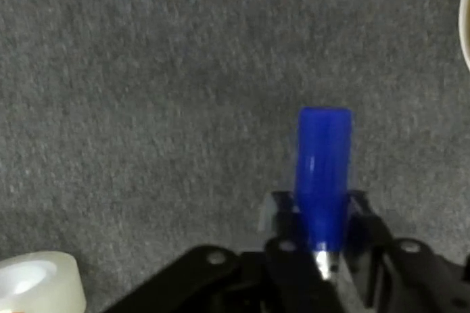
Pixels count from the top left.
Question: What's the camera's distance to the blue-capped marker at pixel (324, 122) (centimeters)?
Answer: ~16.0 centimeters

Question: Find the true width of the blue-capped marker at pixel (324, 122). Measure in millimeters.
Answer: ~17 millimeters

